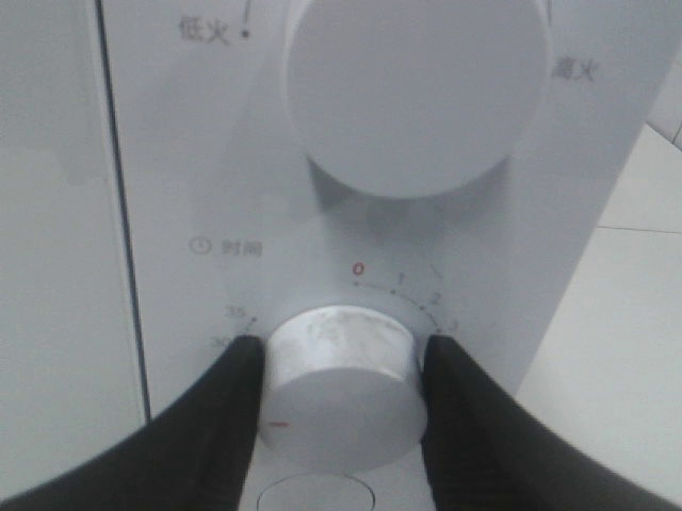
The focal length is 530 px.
Query: I'm trying to figure out if the power dial at (416,89) or the timer knob at (339,393) is closer to the camera. Which?
Result: The power dial.
Query: camera to point (343,202) distance pls
Result: Approx. 9.8 centimeters.
Query: For this image, determine the depth of point (471,55).
Result: Approx. 7.0 centimeters.
Query: Between point (633,165) and point (143,31), which is nearer the lens?
Result: Point (143,31).
Query: How distant is the timer knob at (339,393) from the power dial at (416,89)?
Result: Approx. 6.1 centimeters.
Query: Need depth of point (569,36) from the camera.
Result: Approx. 8.6 centimeters.
Query: Report the depth value at point (467,427).
Result: Approx. 8.8 centimeters.
